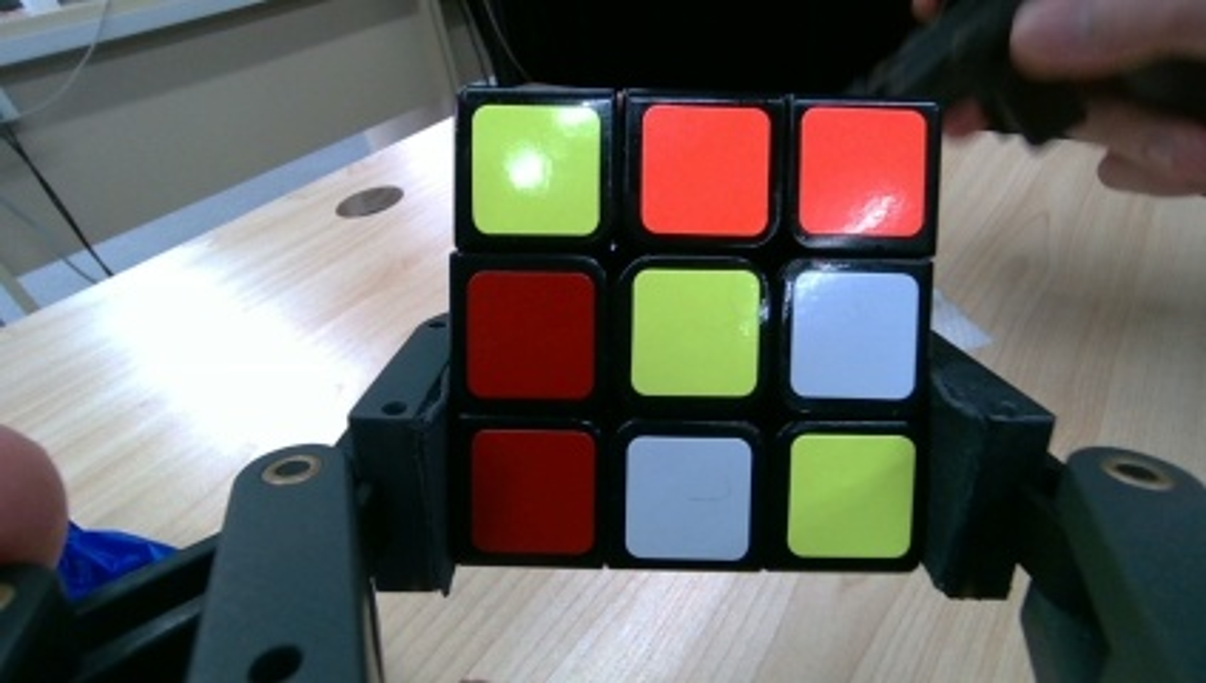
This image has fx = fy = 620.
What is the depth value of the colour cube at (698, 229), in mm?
79 mm.
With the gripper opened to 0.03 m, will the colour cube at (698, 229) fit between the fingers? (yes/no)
No.
